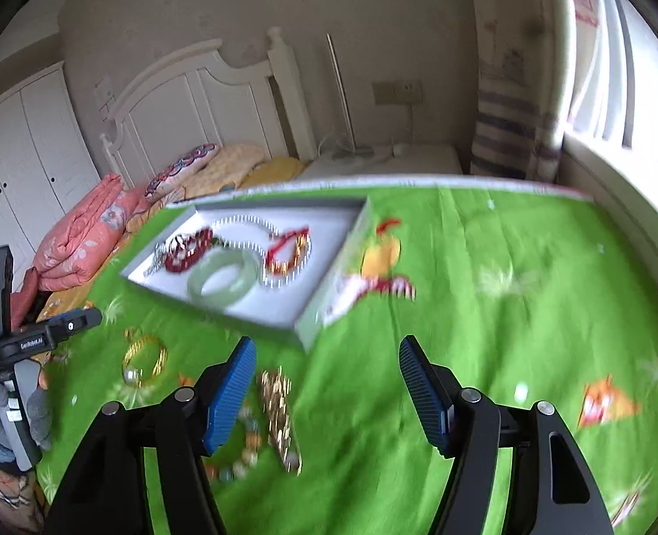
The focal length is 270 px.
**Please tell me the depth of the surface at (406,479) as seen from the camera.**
11 cm

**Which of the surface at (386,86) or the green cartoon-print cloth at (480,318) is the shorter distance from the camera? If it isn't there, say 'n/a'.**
The green cartoon-print cloth at (480,318)

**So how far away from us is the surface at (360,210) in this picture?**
29 cm

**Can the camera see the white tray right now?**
Yes

